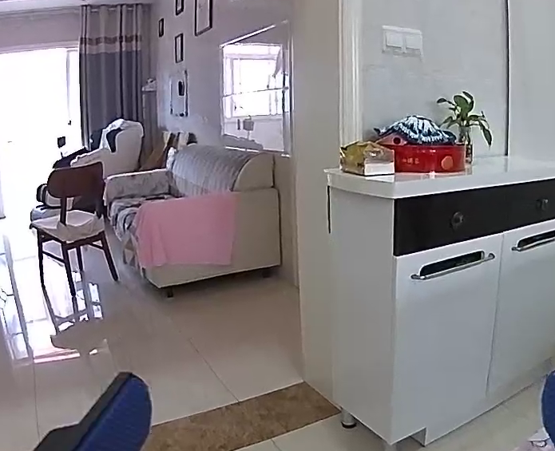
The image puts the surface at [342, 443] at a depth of 149 centimetres.
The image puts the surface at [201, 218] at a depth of 278 centimetres.
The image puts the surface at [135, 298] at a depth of 290 centimetres.
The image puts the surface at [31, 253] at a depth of 387 centimetres.
